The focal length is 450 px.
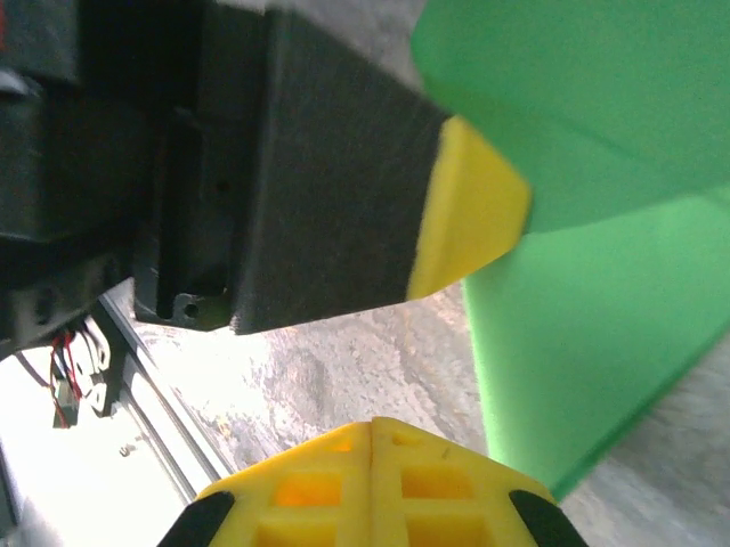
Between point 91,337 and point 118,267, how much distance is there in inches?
9.98

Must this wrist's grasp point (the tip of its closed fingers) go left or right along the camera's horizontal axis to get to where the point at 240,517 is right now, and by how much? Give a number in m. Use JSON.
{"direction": "left", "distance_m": 0.018}

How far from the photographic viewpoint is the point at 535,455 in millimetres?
114

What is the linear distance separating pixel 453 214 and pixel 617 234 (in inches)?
1.61

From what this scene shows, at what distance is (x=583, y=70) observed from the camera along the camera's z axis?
98 millimetres

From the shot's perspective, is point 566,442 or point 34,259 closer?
point 34,259

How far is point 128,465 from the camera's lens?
307mm

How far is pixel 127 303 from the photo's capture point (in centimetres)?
27.8

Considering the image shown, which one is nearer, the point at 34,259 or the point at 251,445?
the point at 34,259

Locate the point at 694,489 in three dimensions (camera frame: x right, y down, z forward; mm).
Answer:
(69, 45, 93)

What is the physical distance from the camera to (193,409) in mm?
235

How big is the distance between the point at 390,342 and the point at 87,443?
1.134 feet

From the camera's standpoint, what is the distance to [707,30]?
0.084 metres

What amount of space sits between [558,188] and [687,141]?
0.085ft

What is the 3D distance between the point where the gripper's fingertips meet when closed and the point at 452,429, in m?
0.045

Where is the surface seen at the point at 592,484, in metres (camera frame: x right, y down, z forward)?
(0.054, 0.051, 0.106)

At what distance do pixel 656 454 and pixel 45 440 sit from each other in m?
0.550

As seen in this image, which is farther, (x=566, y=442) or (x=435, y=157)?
(x=566, y=442)

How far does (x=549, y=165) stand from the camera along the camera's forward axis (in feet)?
0.345

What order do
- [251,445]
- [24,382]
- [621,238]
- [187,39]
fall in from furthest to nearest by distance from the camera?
[24,382] → [251,445] → [621,238] → [187,39]

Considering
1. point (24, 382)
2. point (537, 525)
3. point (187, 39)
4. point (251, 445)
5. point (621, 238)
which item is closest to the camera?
point (537, 525)

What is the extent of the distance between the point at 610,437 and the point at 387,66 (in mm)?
115

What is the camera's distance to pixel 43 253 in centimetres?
7.1

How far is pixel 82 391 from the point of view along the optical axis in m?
0.322

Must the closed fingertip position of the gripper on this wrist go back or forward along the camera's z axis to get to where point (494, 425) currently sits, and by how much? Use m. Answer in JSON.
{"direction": "forward", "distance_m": 0.027}

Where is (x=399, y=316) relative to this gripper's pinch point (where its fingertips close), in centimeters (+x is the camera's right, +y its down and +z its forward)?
(0.9, -2.2, 4.5)

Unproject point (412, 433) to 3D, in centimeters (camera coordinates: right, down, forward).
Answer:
(0.8, 3.0, 8.2)
